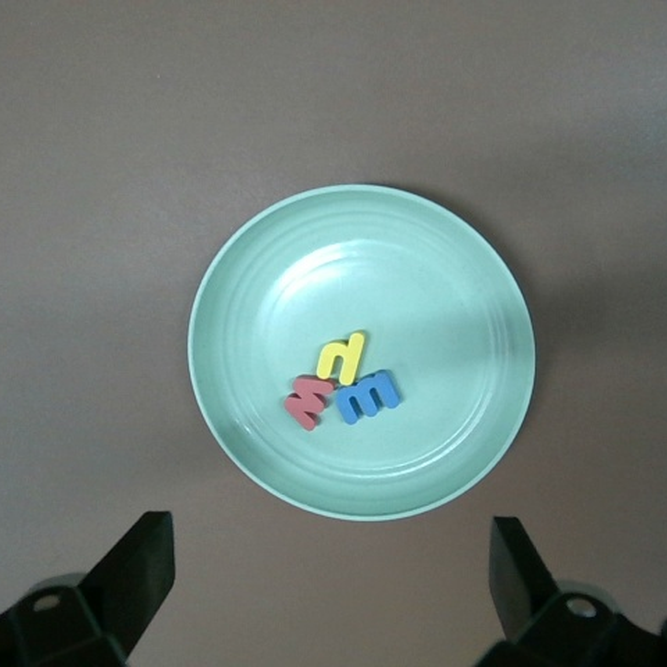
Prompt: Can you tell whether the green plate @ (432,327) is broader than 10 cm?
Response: yes

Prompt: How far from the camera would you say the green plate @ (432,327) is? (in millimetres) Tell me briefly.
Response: The distance from the camera to the green plate @ (432,327) is 319 mm.

